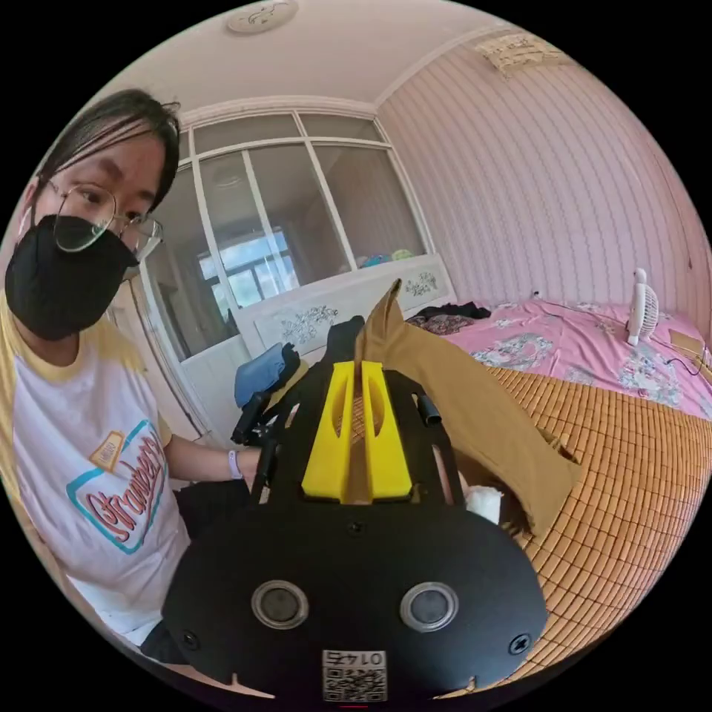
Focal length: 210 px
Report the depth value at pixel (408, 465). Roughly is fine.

6 centimeters.

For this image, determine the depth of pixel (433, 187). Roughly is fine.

141 centimeters.

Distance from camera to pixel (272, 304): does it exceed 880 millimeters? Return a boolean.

True

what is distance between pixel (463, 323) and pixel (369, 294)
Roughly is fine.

69 centimeters.

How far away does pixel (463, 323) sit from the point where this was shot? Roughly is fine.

117 centimeters.

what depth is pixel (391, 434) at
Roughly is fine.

7 centimeters.

